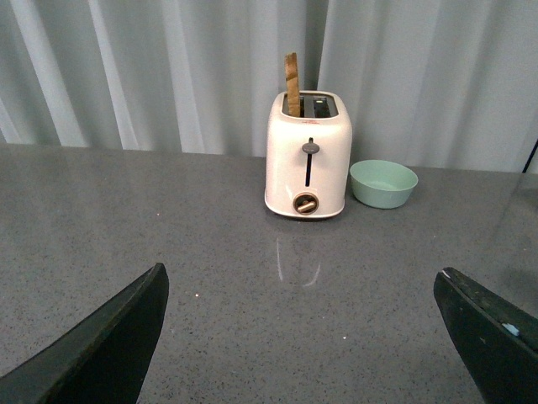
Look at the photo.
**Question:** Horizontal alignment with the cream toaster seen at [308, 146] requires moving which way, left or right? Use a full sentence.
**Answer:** Measured against the claw, the cream toaster seen at [308, 146] lies right.

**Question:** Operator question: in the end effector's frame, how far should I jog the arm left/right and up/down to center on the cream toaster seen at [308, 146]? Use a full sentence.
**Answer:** Aligning the claw with the cream toaster seen at [308, 146] in the end effector's frame takes 4.7 centimeters right and 9.1 centimeters down.

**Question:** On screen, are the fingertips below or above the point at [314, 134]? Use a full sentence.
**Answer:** In the photo, the fingertips are below the point at [314, 134].

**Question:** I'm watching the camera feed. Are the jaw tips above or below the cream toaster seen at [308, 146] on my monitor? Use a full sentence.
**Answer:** In the camera image, the jaw tips are below the cream toaster seen at [308, 146].

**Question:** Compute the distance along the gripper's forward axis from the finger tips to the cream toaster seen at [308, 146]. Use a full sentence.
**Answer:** Along the tool axis, the cream toaster seen at [308, 146] sits beyond the tool tip by 36.5 centimeters.

